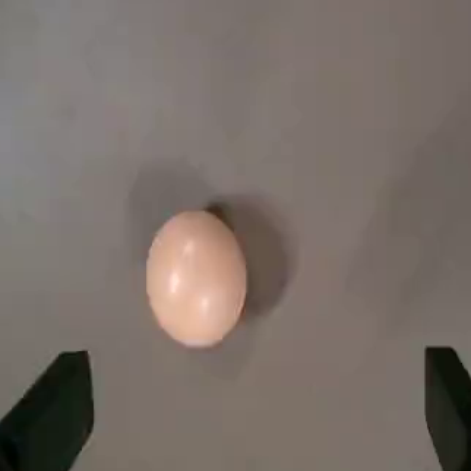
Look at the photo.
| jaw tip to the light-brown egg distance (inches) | 3 |
